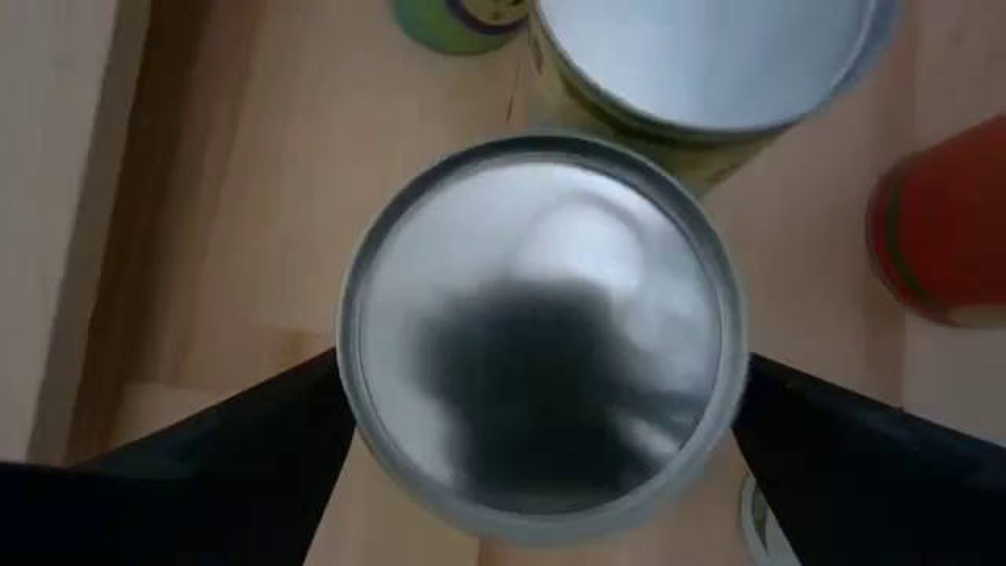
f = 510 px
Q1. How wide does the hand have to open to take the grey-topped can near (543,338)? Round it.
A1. 7 cm

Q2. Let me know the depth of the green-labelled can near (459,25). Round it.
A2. 18 cm

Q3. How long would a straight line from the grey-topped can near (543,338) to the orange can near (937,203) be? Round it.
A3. 15 cm

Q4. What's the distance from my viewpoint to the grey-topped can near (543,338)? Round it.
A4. 8 cm

